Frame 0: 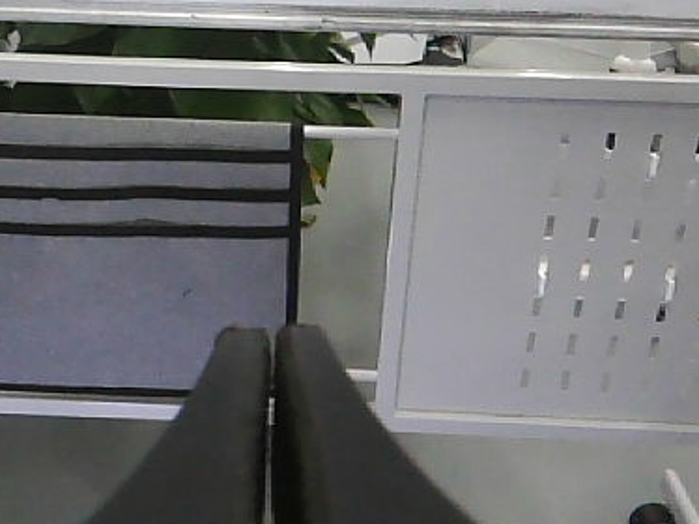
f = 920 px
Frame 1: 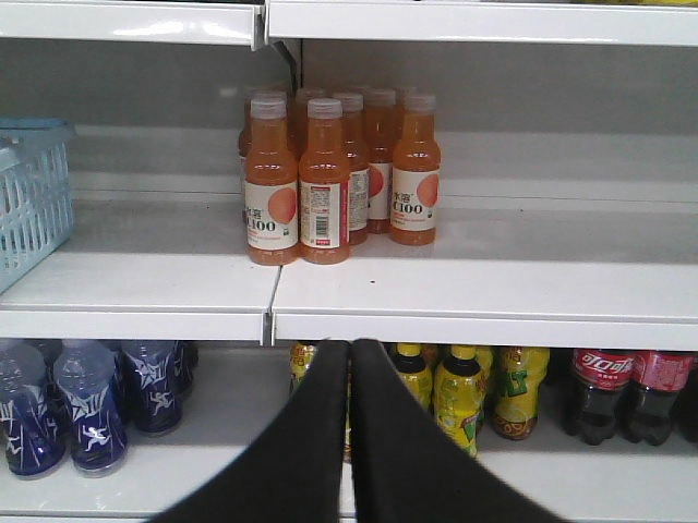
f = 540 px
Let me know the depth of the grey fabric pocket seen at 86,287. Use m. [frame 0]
0.878
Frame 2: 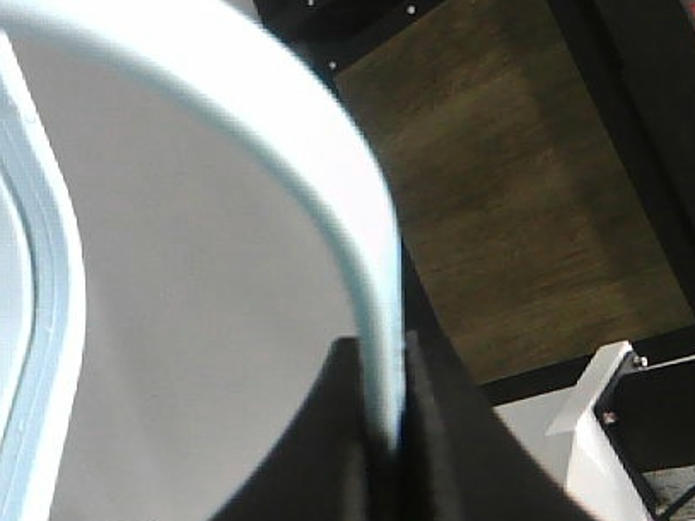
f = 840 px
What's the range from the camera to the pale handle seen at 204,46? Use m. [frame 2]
0.079
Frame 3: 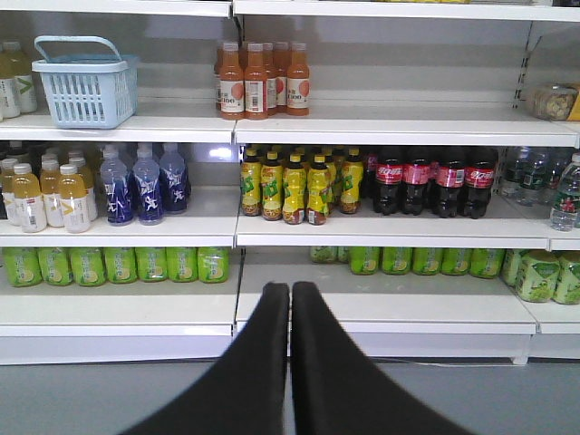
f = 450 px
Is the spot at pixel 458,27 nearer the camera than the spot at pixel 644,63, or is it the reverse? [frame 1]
spot at pixel 458,27
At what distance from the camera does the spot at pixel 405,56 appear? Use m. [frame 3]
1.415
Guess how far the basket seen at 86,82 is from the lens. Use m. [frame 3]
1.044
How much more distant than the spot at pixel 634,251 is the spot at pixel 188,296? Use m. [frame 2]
0.180
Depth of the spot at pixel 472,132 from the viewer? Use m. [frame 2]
1.343
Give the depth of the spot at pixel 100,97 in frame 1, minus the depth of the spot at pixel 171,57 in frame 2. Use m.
0.751
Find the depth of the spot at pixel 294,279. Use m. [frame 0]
0.887
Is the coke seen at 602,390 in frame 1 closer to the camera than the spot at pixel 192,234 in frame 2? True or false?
true
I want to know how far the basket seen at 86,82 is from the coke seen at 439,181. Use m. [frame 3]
0.999
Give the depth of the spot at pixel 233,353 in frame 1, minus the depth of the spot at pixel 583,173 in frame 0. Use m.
0.155
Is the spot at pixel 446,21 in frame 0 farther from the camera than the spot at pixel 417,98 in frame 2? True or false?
false
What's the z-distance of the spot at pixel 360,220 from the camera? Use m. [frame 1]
0.728
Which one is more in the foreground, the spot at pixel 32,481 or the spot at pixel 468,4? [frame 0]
spot at pixel 468,4
